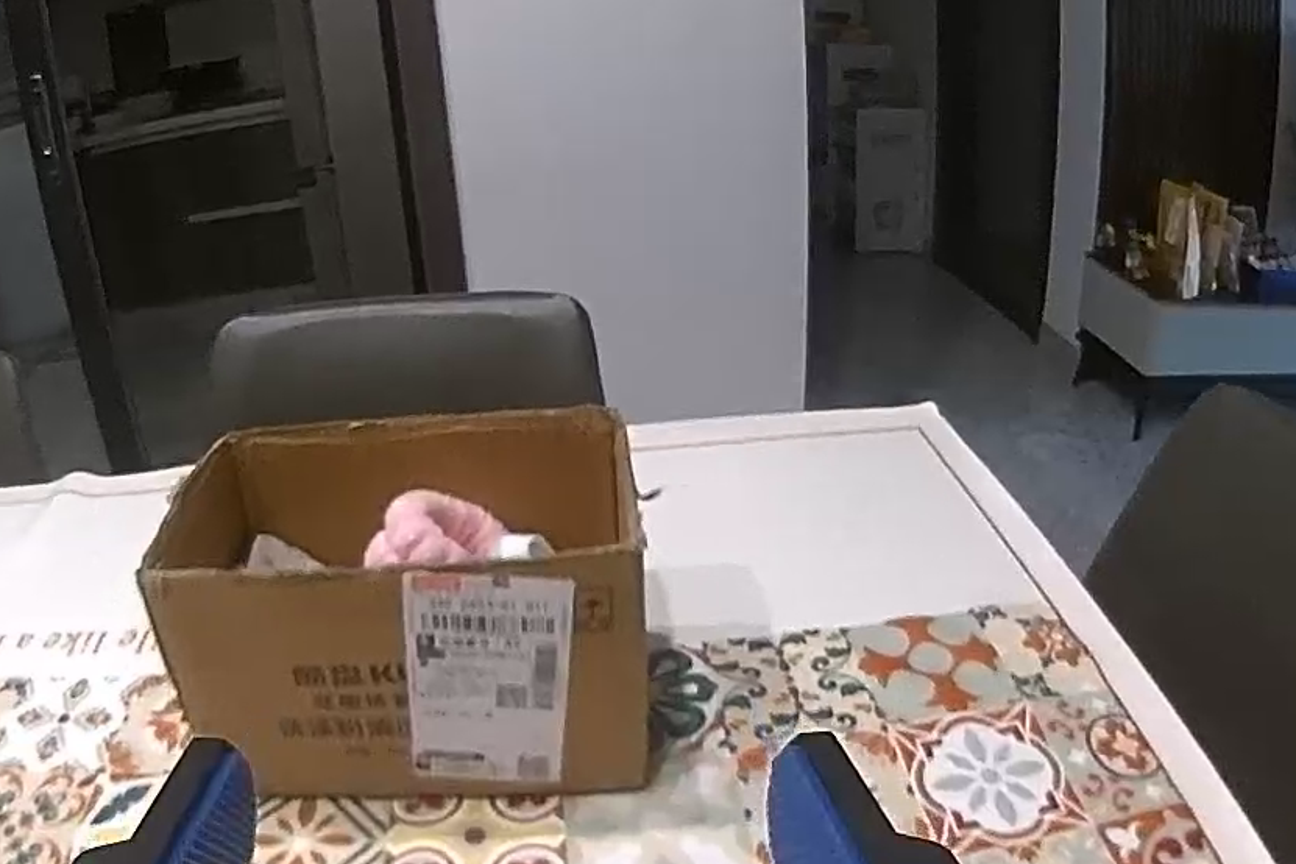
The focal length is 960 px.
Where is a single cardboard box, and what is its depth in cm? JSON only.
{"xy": [410, 671], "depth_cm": 43.8}
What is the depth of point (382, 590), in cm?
41.5
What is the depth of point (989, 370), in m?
2.560
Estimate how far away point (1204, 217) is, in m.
1.890
